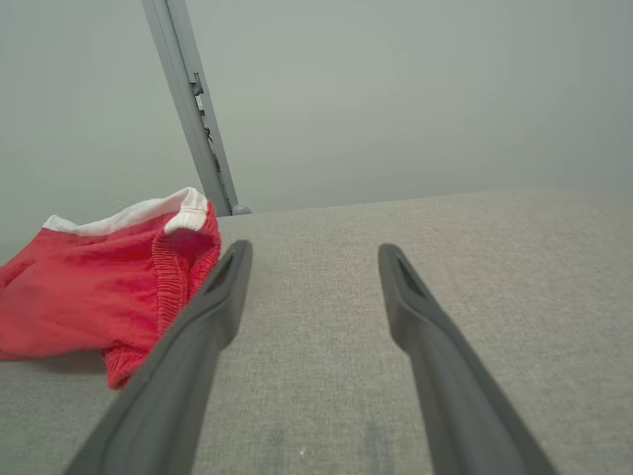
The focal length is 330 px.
Query: For this image, determine the depth of the spot at pixel (105, 297). I need it in cm.
Result: 19.7 cm
Query: Give me the range from the camera to the spot at pixel (467, 66). I need it in cm.
Result: 51.5 cm
Query: In this image, is the spot at pixel (440, 266) over 20 cm away from the camera?
Result: yep
